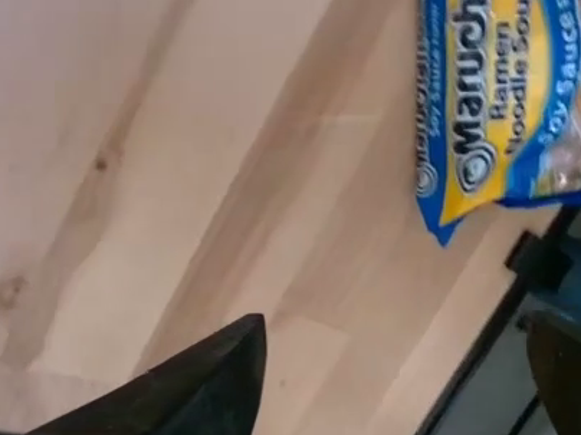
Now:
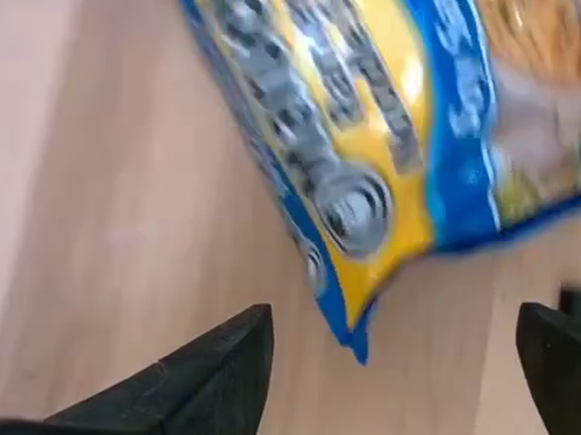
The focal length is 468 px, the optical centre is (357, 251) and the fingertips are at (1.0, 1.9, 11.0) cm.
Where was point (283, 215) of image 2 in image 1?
[418, 140]
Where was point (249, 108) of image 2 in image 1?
[445, 81]
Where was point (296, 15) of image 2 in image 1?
[499, 43]
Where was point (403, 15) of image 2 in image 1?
[547, 64]
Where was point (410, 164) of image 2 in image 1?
[512, 151]
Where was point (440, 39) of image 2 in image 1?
[557, 85]
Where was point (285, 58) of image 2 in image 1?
[483, 65]
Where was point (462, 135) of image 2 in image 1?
[541, 143]
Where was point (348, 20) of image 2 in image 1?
[521, 55]
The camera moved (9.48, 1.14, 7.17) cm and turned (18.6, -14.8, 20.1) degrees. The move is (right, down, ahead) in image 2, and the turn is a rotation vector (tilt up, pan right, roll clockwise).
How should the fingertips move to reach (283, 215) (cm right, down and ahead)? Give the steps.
In image 1: (418, 140)
Lens distortion: small
With the camera's turn undone = (418, 140) rotated by (-18.6, 14.8, -20.1) degrees = (525, 253)
Disparity in x = 525 − 283 = 242 px
Pixels from centre = 525 − 357 = 168 px
Depth = (focal length × move right − pixels from centre × move ahead) ÷ disparity = (468 × 9.48 − 168 × 7.17) ÷ 242 = (4436.64 − 1204.56) ÷ 242 = 3232.08 ÷ 242 = 13.4 cm
Right of the camera = (x − centre x) × depth ÷ focal length = (283 − 357) × 13.4 ÷ 468 = -2.1 cm
Down from the camera = (y − centre y) × depth ÷ focal length = (215 − 251) × 13.4 ÷ 468 = -1.0 cm
Offset = (right, down, depth) − fingertips = (-2.1, -1.0, 13.4) − (1.0, 1.9, 11.0) = (-3.1, -2.9, 2.4) cm
Between the fingers? no
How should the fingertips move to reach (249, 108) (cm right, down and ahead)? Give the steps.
In image 1: (445, 81)
Lens distortion: small
With the camera's turn undone = (445, 81) rotated by (-18.6, 14.8, -20.1) degrees = (527, 191)
Disparity in x = 527 − 249 = 278 px
Pixels from centre = 527 − 357 = 170 px
Depth = (focal length × move right − pixels from centre × move ahead) ÷ disparity = (468 × 9.48 − 170 × 7.17) ÷ 278 = (4436.64 − 1218.9) ÷ 278 = 3217.74 ÷ 278 = 11.6 cm
Right of the camera = (x − centre x) × depth ÷ focal length = (249 − 357) × 11.6 ÷ 468 = -2.7 cm
Down from the camera = (y − centre y) × depth ÷ focal length = (108 − 251) × 11.6 ÷ 468 = -3.5 cm
Offset = (right, down, depth) − fingertips = (-2.7, -3.5, 11.6) − (1.0, 1.9, 11.0) = (-3.7, -5.4, 0.6) cm
Between the fingers? no
